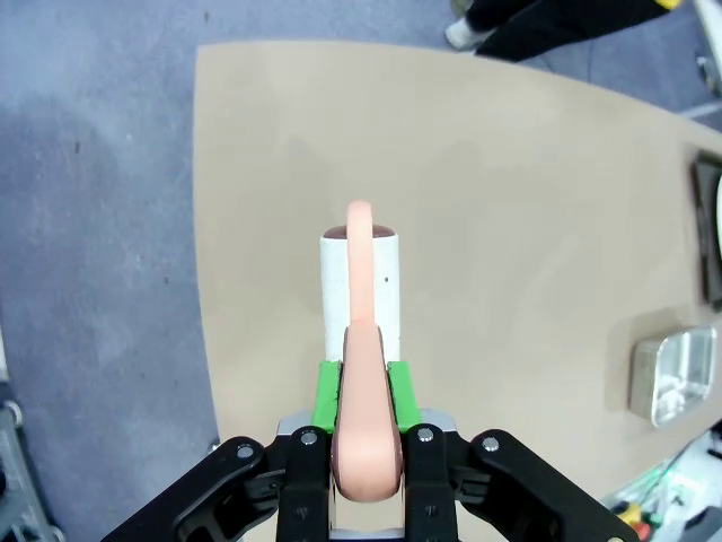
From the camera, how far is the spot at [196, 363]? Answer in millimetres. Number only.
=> 1147
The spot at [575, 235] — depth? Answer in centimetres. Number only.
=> 44.5
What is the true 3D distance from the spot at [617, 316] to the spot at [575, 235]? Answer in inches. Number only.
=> 5.2
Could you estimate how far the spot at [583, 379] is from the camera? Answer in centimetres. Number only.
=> 45.0
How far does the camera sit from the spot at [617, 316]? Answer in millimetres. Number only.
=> 466
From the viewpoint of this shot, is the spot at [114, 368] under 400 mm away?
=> No.
